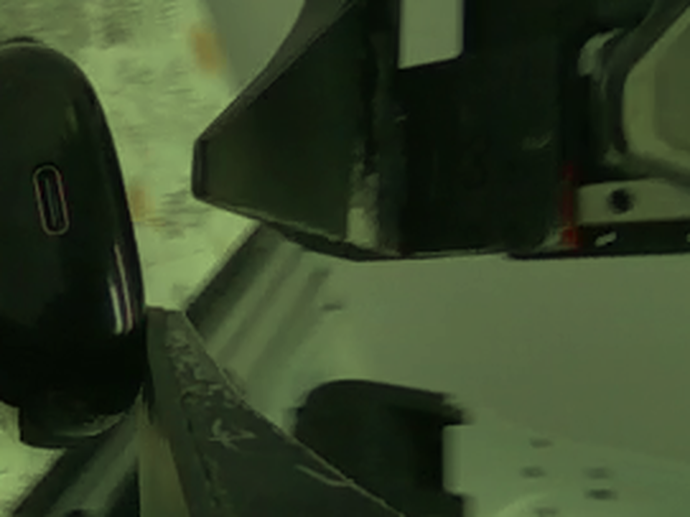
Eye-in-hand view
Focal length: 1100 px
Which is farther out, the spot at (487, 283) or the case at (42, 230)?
The spot at (487, 283).
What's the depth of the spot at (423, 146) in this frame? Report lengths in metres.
0.286 meters.
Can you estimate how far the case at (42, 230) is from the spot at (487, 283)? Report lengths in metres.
0.739 meters.
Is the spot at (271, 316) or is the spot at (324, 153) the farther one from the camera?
The spot at (271, 316).
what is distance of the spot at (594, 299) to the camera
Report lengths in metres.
0.842 meters.
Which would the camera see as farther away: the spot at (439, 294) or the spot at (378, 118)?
The spot at (439, 294).
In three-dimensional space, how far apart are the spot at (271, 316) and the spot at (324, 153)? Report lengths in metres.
0.519 meters.
